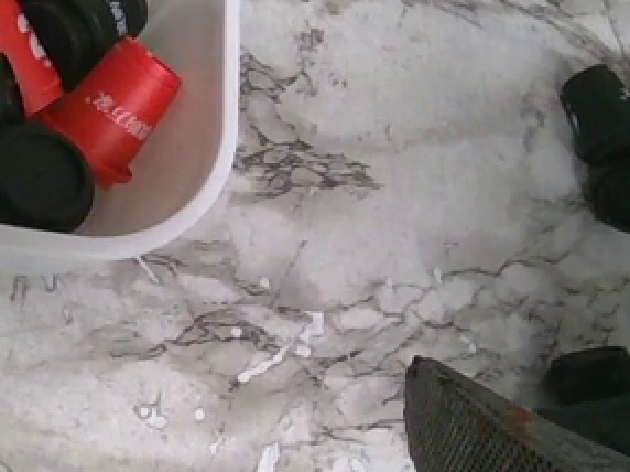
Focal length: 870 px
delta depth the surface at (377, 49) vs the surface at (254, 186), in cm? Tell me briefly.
Roughly 6.3cm farther from the camera.
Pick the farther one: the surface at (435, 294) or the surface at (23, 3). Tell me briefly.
The surface at (435, 294), by depth.
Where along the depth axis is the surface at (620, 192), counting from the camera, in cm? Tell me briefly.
Estimated at 43.4cm.
